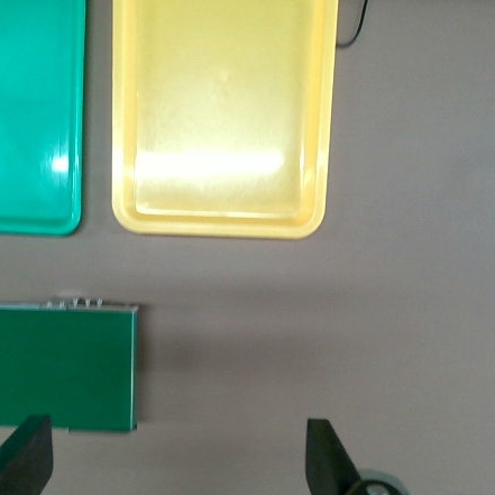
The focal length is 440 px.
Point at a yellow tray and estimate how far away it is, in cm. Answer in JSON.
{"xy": [225, 81], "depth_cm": 54.2}
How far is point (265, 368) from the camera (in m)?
0.592
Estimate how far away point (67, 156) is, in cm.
55.2
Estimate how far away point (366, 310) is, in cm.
58.3
